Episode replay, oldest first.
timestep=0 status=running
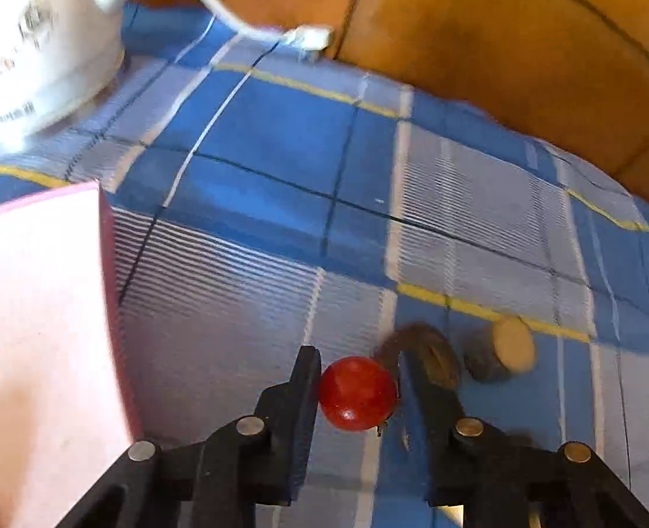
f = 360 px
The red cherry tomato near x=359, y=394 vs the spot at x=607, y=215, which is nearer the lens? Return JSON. {"value": "red cherry tomato near x=359, y=394"}
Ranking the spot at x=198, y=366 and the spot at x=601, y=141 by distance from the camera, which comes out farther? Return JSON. {"value": "spot at x=601, y=141"}
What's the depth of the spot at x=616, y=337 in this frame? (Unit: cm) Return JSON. {"value_cm": 22.0}
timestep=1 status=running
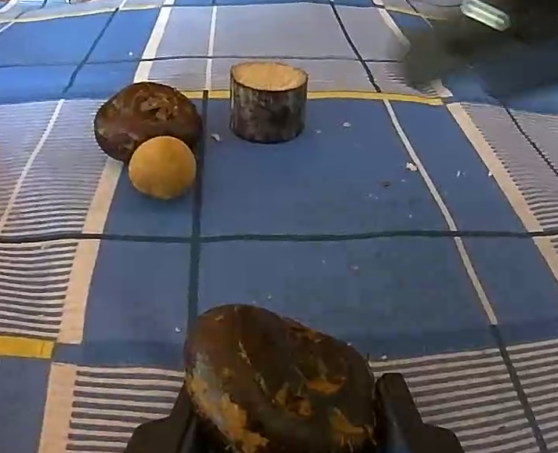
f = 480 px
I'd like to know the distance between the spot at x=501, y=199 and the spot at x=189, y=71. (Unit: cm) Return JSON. {"value_cm": 17.8}
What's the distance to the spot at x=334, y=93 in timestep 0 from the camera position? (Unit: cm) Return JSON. {"value_cm": 27.1}
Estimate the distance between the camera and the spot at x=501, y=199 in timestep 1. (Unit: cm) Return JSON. {"value_cm": 19.1}
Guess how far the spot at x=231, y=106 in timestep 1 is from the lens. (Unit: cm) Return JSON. {"value_cm": 21.1}
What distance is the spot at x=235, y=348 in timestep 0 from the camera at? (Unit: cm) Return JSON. {"value_cm": 16.1}
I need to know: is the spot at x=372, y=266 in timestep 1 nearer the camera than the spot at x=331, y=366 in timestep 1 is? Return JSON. {"value": false}
